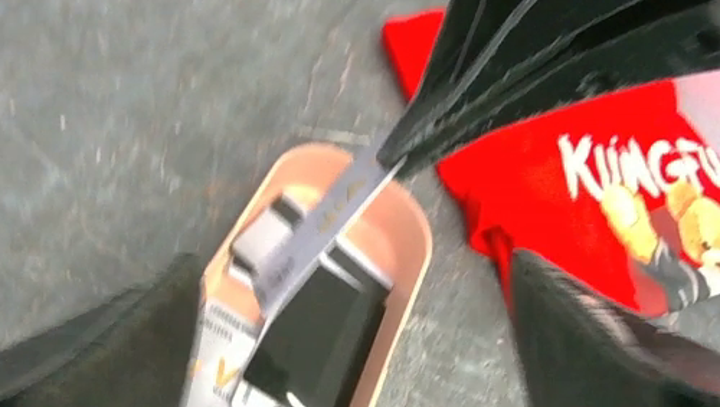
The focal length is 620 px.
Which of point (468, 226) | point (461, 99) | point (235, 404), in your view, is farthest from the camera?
point (468, 226)

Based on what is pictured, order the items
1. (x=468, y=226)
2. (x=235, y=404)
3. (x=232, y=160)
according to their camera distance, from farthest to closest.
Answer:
(x=468, y=226) → (x=232, y=160) → (x=235, y=404)

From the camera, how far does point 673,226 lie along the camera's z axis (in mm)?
538

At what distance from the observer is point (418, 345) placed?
14.58 inches

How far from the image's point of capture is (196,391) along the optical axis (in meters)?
0.287

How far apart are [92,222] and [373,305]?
0.157 m

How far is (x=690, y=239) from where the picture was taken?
1.764ft

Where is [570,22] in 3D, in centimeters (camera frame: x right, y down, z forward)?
(5.8, -5.0, 17.0)

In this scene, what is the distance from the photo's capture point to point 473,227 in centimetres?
42.2

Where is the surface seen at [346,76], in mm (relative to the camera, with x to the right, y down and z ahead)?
(-10, -94, 460)

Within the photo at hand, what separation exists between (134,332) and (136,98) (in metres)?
0.293

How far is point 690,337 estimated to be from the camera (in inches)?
19.08

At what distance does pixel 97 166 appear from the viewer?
337 millimetres

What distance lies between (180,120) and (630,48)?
0.276 meters

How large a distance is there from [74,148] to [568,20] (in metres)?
0.270

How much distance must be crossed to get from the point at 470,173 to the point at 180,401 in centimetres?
34.0

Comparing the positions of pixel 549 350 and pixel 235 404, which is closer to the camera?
pixel 549 350

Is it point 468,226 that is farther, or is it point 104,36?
point 468,226

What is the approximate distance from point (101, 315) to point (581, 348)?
3.11 inches

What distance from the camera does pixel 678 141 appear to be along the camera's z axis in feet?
1.963

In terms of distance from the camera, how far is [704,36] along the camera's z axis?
155mm

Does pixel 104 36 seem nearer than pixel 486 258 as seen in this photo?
Yes

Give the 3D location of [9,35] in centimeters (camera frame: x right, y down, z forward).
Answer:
(-20.1, -9.6, 35.2)
